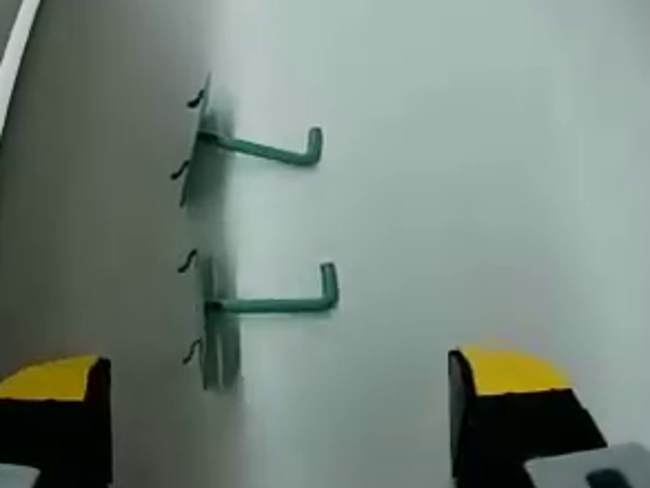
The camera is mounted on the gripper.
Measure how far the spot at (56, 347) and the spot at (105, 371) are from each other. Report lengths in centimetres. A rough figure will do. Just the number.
4
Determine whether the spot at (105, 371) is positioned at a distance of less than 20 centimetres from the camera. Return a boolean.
True
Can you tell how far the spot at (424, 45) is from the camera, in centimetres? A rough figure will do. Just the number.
17
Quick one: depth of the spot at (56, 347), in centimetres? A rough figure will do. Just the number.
13
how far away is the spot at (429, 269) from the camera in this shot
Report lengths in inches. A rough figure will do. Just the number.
6
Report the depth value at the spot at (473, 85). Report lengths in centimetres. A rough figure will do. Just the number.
17
